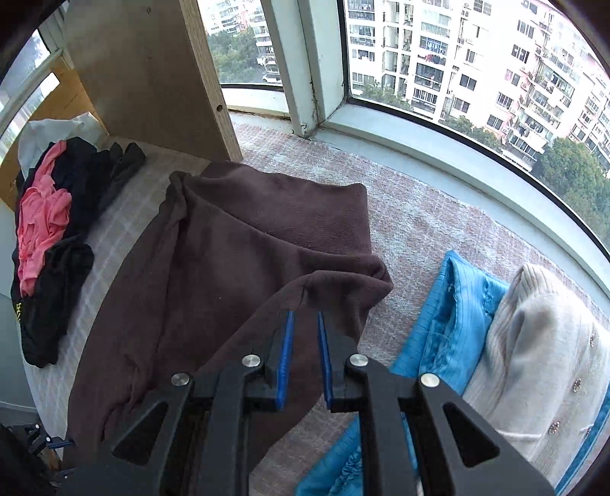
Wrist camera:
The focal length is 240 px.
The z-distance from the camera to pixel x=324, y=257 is 6 inches.
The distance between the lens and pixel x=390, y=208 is 7 inches.
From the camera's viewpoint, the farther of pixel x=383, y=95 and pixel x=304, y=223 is pixel x=383, y=95.
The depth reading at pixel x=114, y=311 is 6 inches.
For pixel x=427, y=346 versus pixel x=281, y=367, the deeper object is pixel x=427, y=346.
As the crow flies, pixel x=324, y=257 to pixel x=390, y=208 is 3 inches.
